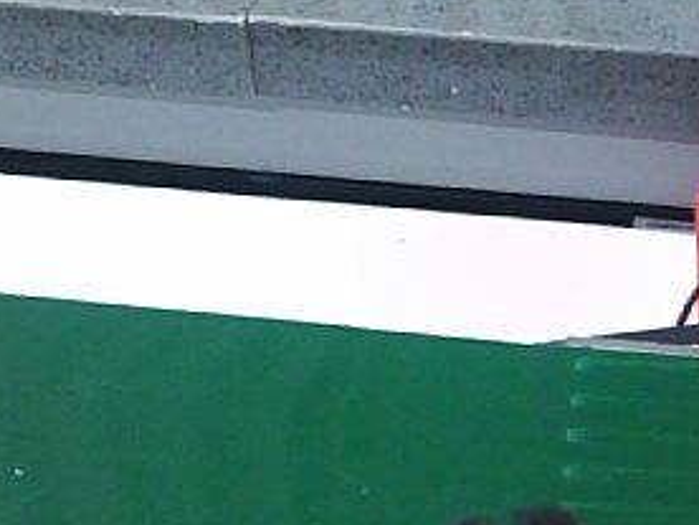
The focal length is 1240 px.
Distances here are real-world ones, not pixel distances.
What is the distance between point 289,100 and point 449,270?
0.341 feet

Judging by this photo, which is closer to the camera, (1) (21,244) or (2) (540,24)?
(2) (540,24)

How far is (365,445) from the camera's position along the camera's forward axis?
37.5cm

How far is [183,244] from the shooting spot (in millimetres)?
580

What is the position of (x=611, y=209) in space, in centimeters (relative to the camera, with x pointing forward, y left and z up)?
(57.5, -12.2, 2.5)

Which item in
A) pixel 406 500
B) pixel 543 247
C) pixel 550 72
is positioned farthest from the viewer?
pixel 543 247

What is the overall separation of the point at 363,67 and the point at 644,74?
0.121 meters

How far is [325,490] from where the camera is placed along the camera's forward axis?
0.362 meters

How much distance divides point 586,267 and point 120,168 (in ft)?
0.770

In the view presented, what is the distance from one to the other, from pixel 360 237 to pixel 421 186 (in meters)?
0.041

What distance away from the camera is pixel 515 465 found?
364mm

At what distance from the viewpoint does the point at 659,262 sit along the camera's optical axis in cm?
54.6

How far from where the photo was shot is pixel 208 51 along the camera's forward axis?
1.817 feet

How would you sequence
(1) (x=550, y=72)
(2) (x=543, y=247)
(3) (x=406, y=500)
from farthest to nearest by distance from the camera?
(2) (x=543, y=247) → (1) (x=550, y=72) → (3) (x=406, y=500)

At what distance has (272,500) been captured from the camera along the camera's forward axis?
36.1 centimetres

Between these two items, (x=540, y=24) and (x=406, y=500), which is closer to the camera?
(x=406, y=500)

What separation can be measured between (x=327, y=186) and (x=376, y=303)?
8.7 centimetres

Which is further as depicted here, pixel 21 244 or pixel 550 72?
pixel 21 244

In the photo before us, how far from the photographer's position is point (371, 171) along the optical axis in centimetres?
59.2

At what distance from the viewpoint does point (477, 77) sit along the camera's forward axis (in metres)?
0.531

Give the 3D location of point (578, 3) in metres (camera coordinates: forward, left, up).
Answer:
(0.539, -0.100, 0.113)

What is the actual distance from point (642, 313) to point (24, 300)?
0.810 feet

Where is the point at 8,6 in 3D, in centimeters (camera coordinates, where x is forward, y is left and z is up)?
(56.4, 14.5, 11.0)
